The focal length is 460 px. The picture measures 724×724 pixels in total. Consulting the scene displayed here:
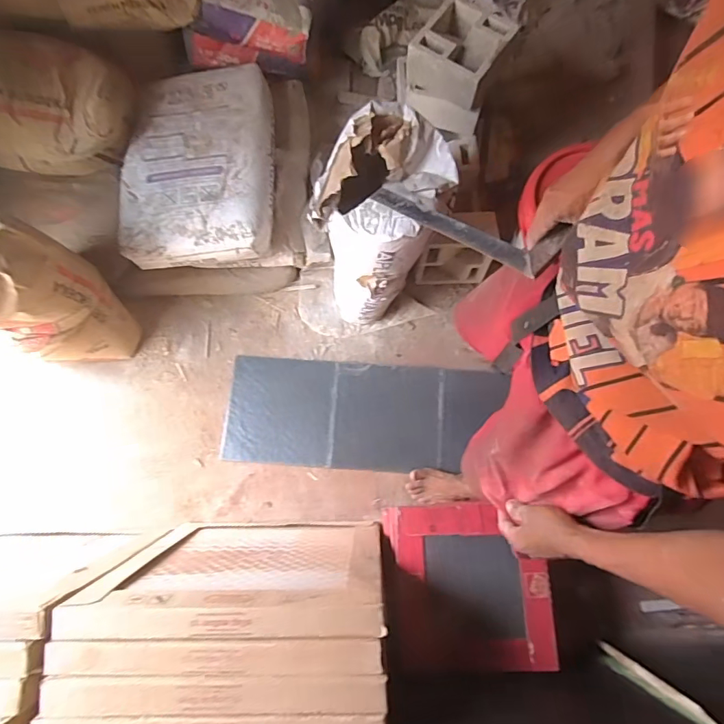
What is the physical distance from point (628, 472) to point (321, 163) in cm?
125.4

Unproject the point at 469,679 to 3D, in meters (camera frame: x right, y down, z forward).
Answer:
(0.210, 0.622, 0.897)

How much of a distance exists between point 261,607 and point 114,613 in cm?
22.3

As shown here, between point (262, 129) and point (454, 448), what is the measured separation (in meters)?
1.12

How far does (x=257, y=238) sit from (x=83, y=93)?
21.18 inches

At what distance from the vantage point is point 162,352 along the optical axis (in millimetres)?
1334

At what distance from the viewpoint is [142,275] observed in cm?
132.3

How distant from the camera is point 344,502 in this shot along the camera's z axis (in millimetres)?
1213

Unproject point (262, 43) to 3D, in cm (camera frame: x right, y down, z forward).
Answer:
(-28.3, -91.0, 130.7)

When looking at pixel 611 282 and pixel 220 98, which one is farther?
pixel 220 98

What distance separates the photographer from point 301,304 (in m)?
1.37

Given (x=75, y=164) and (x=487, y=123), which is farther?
(x=487, y=123)

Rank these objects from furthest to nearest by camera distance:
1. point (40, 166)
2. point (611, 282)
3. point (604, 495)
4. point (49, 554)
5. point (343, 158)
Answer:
point (40, 166) → point (49, 554) → point (343, 158) → point (604, 495) → point (611, 282)

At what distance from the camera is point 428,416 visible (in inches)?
51.60

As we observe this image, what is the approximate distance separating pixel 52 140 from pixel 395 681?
1.50m

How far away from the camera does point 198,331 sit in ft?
4.45

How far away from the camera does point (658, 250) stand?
0.943 feet

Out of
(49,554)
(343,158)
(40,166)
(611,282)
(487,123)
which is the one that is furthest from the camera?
(487,123)

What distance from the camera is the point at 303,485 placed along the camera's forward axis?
1.23 m

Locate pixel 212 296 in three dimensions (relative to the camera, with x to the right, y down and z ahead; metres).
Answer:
(-0.447, -0.196, 1.370)

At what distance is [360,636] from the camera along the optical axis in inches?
27.19

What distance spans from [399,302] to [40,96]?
109.9cm

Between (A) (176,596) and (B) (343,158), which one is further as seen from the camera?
(B) (343,158)
